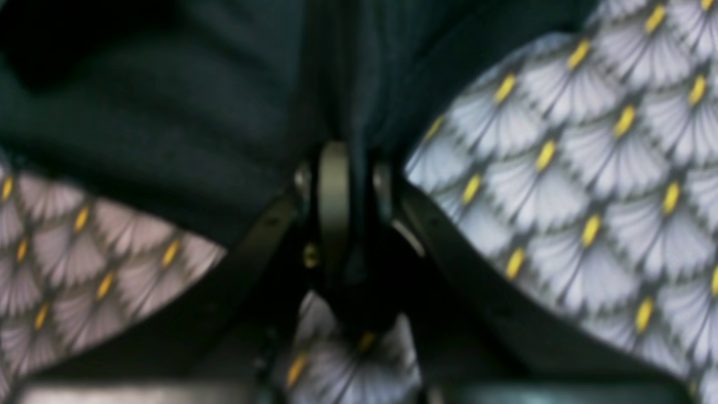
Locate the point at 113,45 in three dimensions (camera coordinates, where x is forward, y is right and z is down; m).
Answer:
(0.131, -0.095, -0.061)

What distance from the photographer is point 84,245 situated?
0.436 ft

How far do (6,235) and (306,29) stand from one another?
146mm

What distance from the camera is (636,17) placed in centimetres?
11.8

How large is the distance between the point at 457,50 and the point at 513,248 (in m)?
0.070

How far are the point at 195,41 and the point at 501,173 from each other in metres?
0.121

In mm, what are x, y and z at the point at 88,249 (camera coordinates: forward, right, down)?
(133, -105, 18)

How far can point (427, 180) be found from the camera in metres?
0.121

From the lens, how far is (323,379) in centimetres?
12.0

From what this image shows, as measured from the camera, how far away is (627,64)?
0.384ft

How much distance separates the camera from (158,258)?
0.419 feet

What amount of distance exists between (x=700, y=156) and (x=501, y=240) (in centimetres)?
7.0

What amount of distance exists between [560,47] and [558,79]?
0.011 meters

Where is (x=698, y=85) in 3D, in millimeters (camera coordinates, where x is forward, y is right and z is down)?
(114, 114, -39)

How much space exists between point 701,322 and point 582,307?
0.120 ft

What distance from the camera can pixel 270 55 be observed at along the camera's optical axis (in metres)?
0.123

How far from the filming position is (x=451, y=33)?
119 mm

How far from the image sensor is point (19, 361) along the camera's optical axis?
132mm
